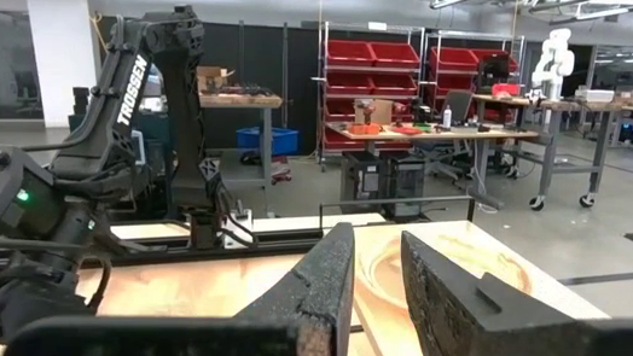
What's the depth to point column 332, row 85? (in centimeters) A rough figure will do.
432 cm
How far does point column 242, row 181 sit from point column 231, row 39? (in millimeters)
2395 mm
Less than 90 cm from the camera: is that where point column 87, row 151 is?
Yes
